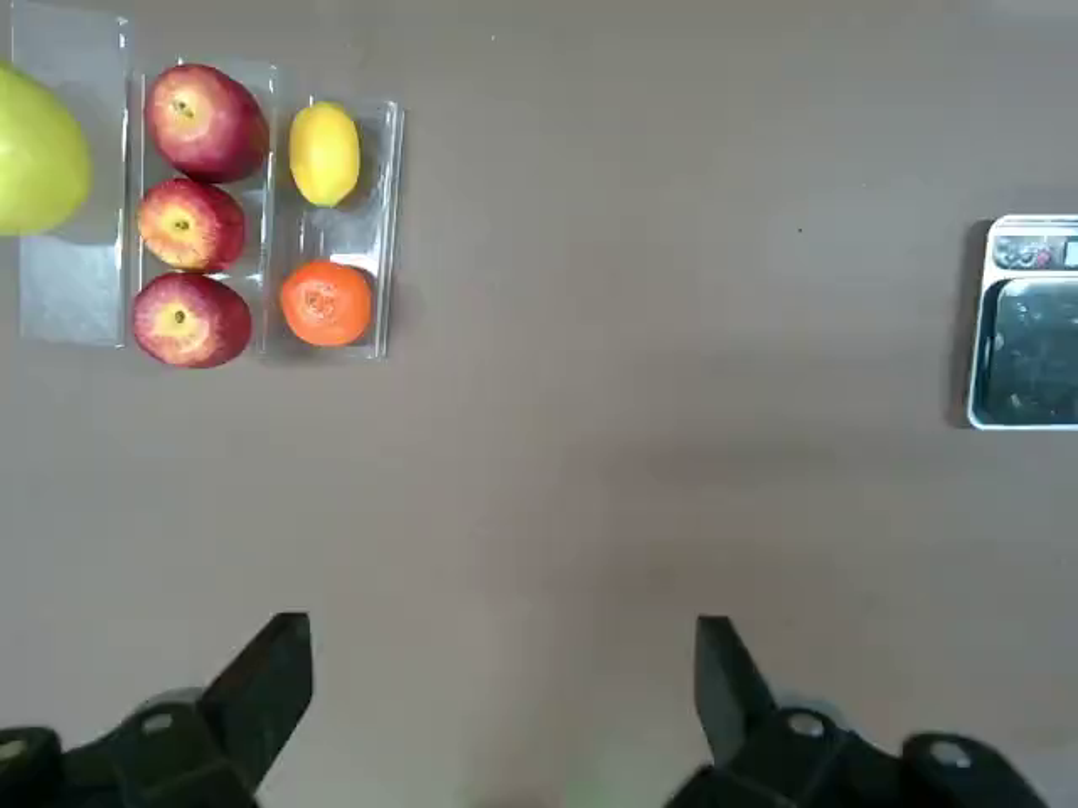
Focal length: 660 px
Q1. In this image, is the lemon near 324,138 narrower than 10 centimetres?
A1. yes

